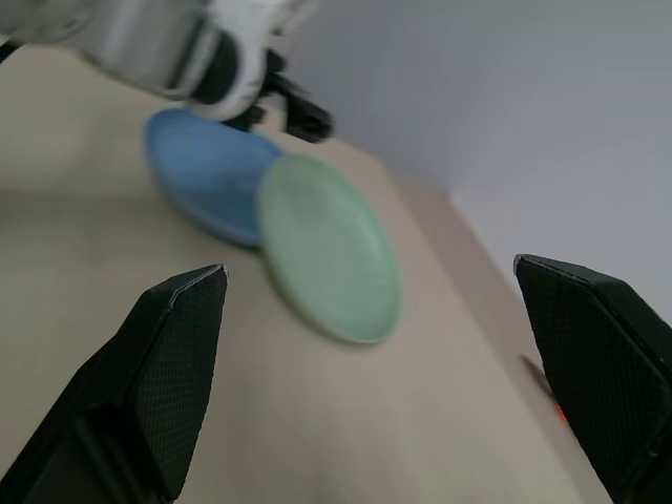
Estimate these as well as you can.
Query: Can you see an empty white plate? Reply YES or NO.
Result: NO.
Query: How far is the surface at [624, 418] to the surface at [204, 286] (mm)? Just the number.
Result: 77
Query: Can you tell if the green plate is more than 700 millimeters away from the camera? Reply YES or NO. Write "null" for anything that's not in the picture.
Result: NO.
